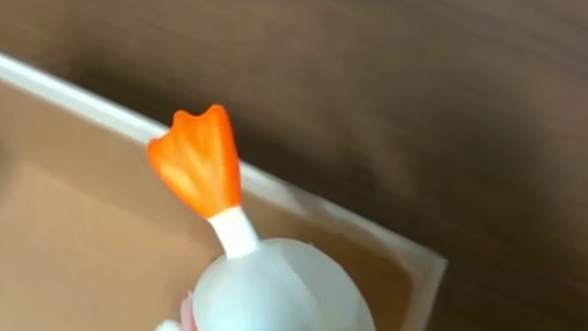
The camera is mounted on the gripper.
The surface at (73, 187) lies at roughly 9.4 in from the camera.
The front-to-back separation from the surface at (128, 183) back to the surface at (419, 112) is 3.1 in.
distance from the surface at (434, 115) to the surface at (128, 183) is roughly 6.3 in
